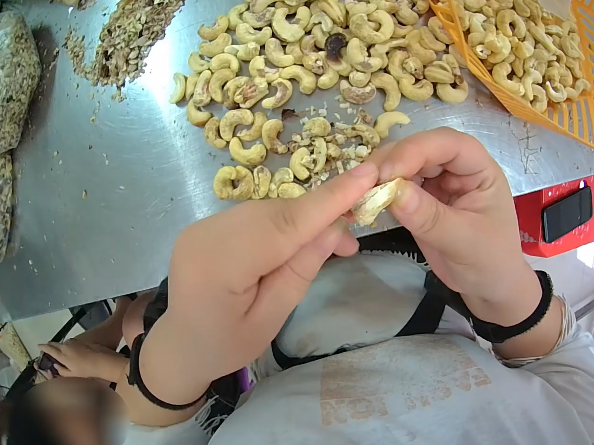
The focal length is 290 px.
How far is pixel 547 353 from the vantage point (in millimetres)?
168

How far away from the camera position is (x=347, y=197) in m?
0.105

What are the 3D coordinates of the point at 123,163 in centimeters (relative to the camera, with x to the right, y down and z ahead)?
(-15.6, -5.3, 22.0)

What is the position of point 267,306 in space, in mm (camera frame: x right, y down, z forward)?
(-13, 34, 115)

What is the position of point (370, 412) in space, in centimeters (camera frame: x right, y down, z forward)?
(4.1, 11.5, 14.2)

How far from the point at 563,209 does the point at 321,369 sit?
53.8 centimetres

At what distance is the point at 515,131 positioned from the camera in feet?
0.607

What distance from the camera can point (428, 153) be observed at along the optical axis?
10.6 cm

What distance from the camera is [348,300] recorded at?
27.3cm

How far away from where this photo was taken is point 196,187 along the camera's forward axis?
220 mm

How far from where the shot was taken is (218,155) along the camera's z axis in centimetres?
21.3

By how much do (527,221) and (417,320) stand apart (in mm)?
406

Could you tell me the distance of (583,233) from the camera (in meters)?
0.407

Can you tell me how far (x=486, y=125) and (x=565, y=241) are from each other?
48.6cm

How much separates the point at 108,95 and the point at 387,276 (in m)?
0.337

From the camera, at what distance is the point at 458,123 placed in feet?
0.621

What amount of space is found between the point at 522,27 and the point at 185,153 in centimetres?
29.4
